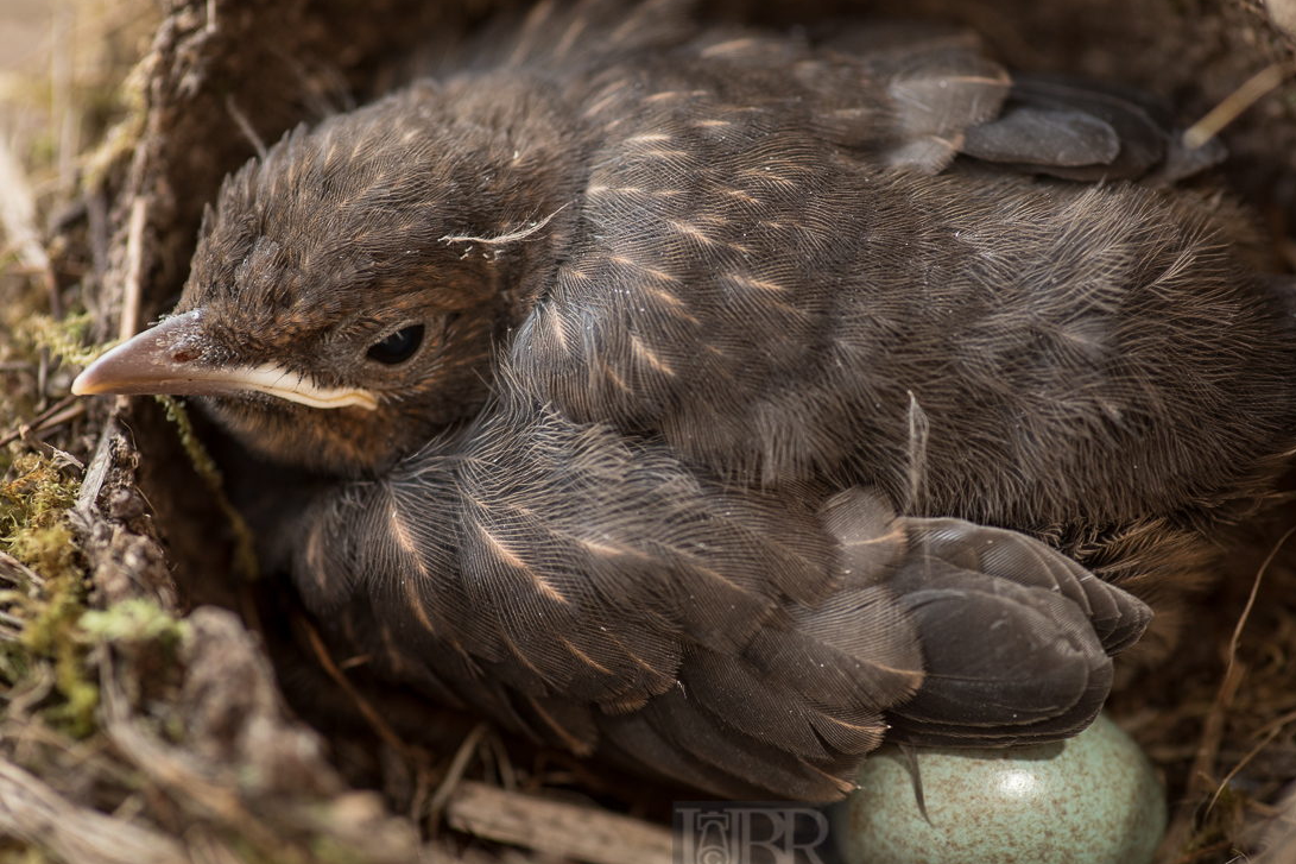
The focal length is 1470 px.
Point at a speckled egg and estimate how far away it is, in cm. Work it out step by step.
Location: (1013, 821)
Edges: (846, 834), (1165, 815)
Apparent size = sqrt((1165 - 846)**2 + (834 - 815)**2) = 320 px
Real size ~ 2.8 cm
Distance from the camera = focal length * real size / apparent size = 1470 * 2.8 / 320 = 12.9 cm
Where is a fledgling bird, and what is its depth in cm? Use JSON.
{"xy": [741, 386], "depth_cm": 12.3}
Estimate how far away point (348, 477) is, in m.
0.14
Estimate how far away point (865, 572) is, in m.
0.12
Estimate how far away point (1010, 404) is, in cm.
12.5
